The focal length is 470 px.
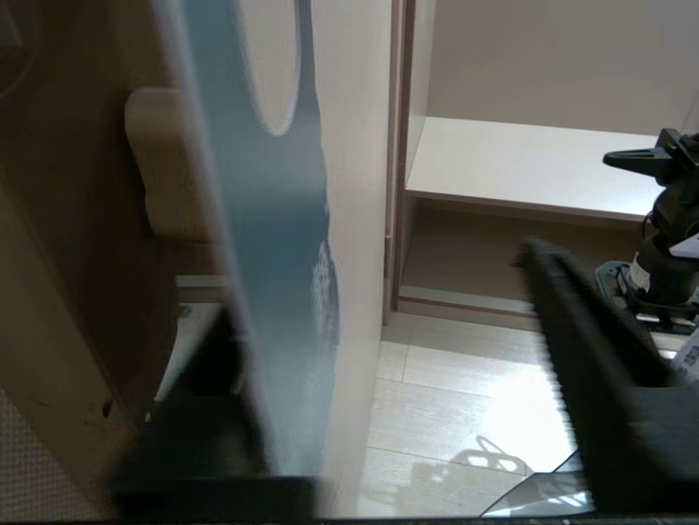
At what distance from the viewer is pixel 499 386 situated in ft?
3.979

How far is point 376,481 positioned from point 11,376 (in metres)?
1.032

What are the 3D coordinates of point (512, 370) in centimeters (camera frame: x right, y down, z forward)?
(44.0, 29.1, 125.4)

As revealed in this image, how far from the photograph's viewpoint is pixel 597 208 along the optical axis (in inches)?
44.11

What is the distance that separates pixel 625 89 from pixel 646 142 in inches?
6.48

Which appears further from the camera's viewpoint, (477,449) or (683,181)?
(477,449)

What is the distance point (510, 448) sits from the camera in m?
1.083

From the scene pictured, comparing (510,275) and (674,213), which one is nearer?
(674,213)

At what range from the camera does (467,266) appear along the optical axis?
147.6 cm

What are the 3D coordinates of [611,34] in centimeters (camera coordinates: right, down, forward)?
(71.5, -62.2, 126.4)

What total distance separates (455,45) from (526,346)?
3.039ft

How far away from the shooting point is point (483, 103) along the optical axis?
1506 mm

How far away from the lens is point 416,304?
1395mm

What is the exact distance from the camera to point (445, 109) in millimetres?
1560

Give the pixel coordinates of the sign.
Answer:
[265, 240]

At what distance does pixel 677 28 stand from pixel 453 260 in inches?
33.70

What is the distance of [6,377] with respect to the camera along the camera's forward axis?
9.9cm
